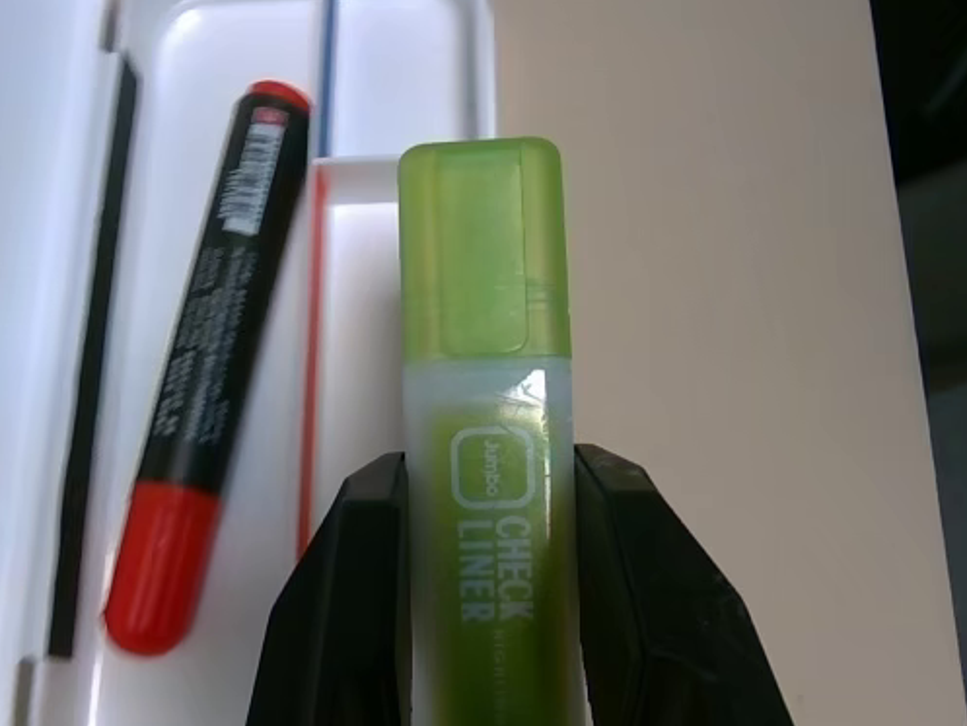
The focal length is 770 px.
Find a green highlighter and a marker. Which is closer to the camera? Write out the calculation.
Green highlighter: pixel (483, 312), depth: about 11.1 cm
Marker: pixel (209, 456), depth: about 15.1 cm
Comparison: 11.1 < 15.1
Answer: green highlighter
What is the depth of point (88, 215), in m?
0.167
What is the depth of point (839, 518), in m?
0.154
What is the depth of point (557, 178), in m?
0.115
